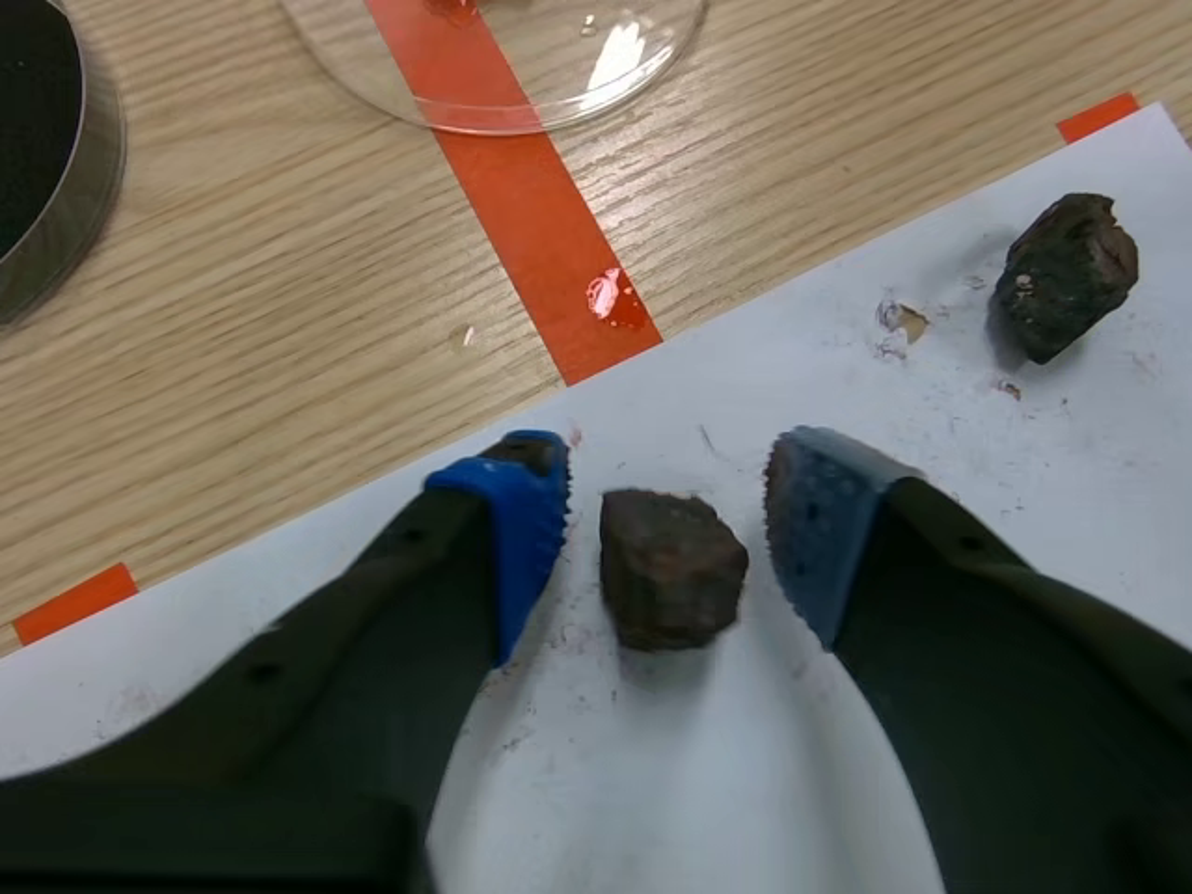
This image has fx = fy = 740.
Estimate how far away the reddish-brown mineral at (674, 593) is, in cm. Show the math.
Real size ≈ 2.7 cm
Opposite edges: (674, 494), (674, 649)
Size in the image = 649 - 494 = 155 px
Depth = focal length * real size / size in the image = 740 * 2.7 / 155 = 12.9 cm
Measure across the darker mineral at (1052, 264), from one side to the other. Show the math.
Real size ≈ 2.1 cm
Opposite edges: (1026, 231), (1096, 320)
Size in the image = sqrt((1096 - 1026)^2 + (320 - 231)^2) = 113 px
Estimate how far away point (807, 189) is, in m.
0.14
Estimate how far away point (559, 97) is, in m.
0.15
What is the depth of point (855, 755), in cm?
12.3
